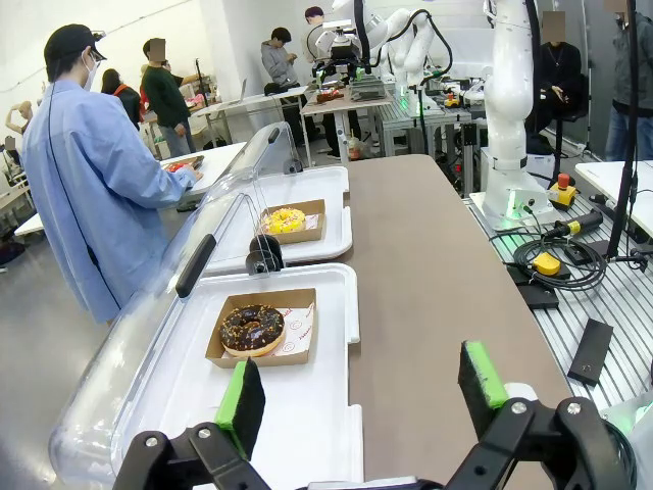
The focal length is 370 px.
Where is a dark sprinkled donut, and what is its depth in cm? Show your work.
Pixel: (250, 327)
Endpoints: (220, 328), (283, 328)
Size in pixels = 283 - 220 = 63 px
Actual size ~ 8.9 cm
Depth = focal length * actual size / size in pixels = 370 * 8.9 / 63 = 52.3 cm
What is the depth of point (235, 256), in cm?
70.5
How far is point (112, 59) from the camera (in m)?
3.53
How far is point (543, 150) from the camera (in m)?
2.15
